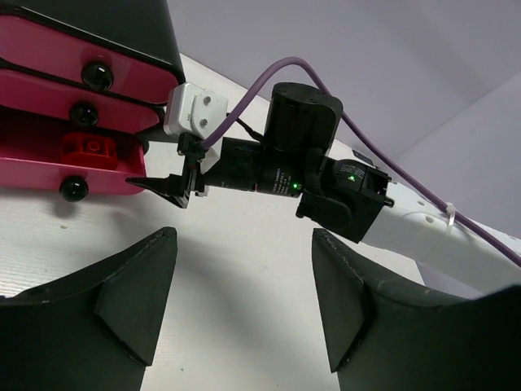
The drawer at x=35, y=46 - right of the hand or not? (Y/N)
N
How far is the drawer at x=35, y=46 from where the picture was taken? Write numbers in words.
two hundred eighty-nine millimetres
